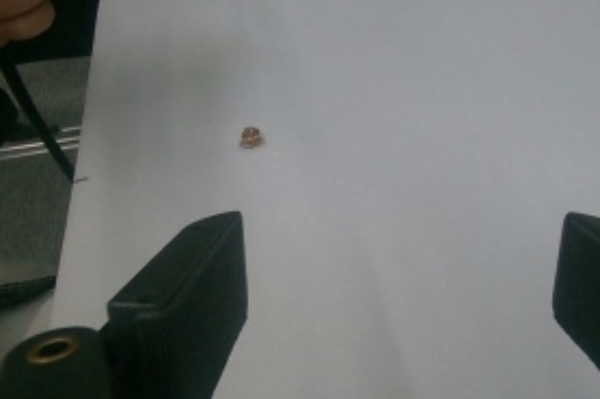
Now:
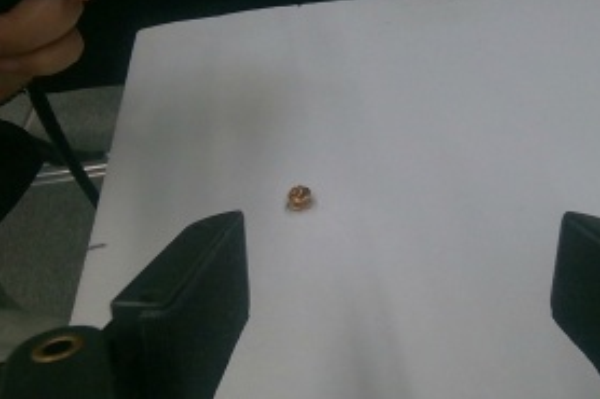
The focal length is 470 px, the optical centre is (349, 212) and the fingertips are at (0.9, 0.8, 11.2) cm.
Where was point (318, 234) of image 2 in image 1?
[271, 170]
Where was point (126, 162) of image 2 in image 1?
[98, 117]
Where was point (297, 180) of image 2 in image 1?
[249, 123]
